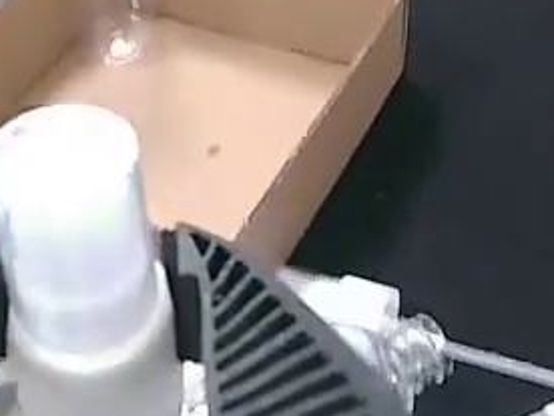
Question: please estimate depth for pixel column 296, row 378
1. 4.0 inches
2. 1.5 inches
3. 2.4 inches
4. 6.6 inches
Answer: 1

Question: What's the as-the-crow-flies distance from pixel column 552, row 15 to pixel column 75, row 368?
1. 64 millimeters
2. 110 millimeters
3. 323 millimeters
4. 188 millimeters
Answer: 3

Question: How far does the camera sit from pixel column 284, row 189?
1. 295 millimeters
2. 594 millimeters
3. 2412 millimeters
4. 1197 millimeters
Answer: 1

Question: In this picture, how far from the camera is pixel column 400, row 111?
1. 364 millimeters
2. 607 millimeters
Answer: 1

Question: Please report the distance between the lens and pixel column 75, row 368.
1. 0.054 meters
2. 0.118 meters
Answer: 2

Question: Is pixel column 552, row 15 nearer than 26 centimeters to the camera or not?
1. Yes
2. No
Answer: 2

